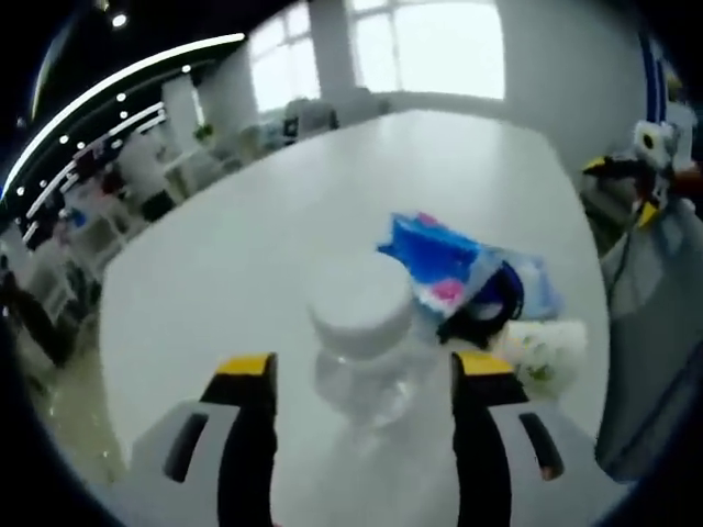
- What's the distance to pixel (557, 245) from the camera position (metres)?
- 0.310 m
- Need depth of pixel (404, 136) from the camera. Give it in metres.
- 0.929 m
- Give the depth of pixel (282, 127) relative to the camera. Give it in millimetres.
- 2321 mm
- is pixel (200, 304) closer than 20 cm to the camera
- no
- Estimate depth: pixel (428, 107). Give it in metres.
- 2.099 m
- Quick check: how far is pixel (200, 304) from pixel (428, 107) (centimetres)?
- 268.3 cm
